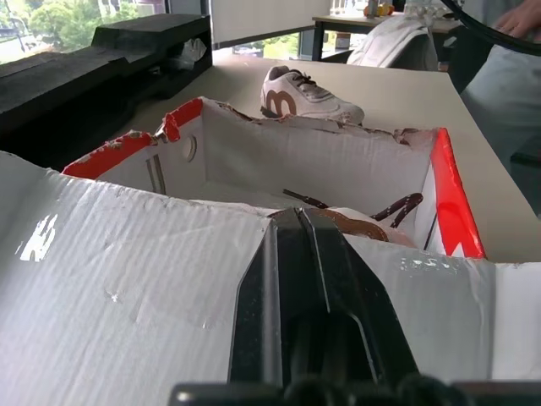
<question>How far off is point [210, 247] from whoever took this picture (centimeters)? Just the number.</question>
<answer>12.4</answer>
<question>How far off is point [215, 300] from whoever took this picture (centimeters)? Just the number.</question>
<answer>11.2</answer>
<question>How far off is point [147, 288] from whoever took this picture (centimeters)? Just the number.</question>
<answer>12.1</answer>
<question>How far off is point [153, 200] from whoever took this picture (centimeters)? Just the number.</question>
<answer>13.9</answer>
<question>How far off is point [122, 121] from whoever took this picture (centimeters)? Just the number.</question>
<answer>40.4</answer>
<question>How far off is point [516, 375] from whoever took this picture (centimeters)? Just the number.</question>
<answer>9.0</answer>
